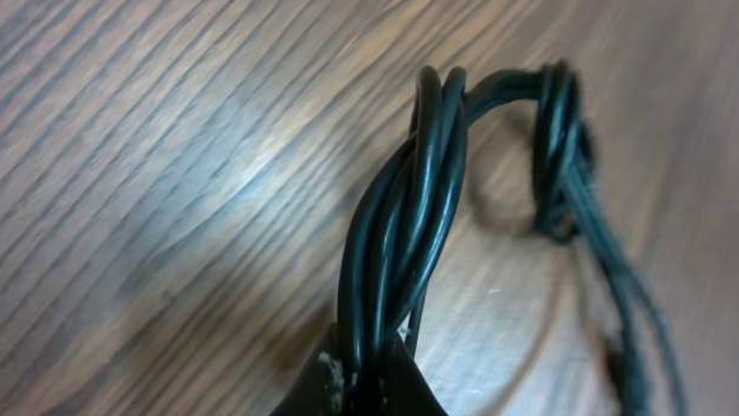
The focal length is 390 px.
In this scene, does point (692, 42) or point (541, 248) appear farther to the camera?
point (692, 42)

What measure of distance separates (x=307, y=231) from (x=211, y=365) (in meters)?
0.06

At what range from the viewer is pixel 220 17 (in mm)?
151

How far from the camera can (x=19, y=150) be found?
0.414ft

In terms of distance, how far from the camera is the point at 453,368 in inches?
6.35

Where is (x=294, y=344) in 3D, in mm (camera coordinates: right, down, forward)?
(-28, 51, 144)

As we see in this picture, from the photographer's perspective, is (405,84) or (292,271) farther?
(405,84)

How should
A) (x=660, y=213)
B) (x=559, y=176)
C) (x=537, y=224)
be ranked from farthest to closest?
(x=660, y=213)
(x=537, y=224)
(x=559, y=176)

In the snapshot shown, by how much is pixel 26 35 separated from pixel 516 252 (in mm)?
205

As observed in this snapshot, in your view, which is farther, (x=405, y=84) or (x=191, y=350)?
(x=405, y=84)

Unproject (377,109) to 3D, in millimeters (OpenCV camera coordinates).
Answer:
(4, -42, 166)

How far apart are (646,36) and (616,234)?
119 mm

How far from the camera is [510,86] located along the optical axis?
152mm

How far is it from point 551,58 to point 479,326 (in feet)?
0.46

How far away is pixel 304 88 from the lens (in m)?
0.16

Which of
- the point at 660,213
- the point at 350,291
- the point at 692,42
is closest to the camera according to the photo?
the point at 350,291

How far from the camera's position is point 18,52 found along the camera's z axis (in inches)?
5.10

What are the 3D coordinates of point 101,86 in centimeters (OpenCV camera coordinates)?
(-9.4, -4.3, 13.6)

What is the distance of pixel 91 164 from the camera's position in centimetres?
13.2

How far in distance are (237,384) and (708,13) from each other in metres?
0.33

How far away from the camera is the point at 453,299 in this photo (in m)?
0.17

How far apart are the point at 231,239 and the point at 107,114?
61mm

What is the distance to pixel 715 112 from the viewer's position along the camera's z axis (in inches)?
9.09
